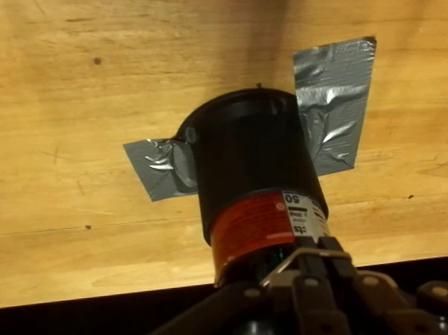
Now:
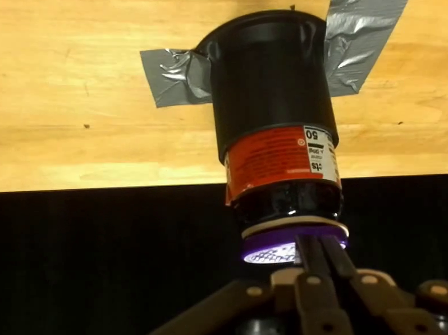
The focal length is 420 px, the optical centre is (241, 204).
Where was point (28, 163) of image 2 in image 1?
[38, 272]
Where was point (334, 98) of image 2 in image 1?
[329, 174]
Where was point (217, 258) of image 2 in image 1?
out of view
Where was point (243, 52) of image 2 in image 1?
[216, 131]
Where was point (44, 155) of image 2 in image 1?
[52, 262]
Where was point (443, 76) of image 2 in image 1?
[439, 141]
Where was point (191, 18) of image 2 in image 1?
[164, 107]
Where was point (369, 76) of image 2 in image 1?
[359, 148]
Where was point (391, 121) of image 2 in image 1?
[400, 196]
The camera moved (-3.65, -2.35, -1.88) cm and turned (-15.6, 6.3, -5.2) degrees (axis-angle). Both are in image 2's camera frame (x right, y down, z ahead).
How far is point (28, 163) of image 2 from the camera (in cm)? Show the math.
Match in image 1: (38, 272)
Lens distortion: small
With the camera's turn undone = (38, 272) rotated by (15.6, -6.3, 5.2) degrees = (-23, 135)
Parallax in x = -23 − 28 = -51 px
Pixels from centre = -23 − 241 = -264 px
Depth = (focal length × move right − pixels from centre × move ahead) ÷ parallax = (420 × (-3.65) − (-264) × (-1.88)) ÷ (-51) = (-1533 − 496.32) ÷ (-51) = -2029.32 ÷ (-51) = 39.8 cm
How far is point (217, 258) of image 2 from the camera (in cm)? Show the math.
Match in image 1: out of view, so can't triangulate
Depth ≈ 65.7 cm
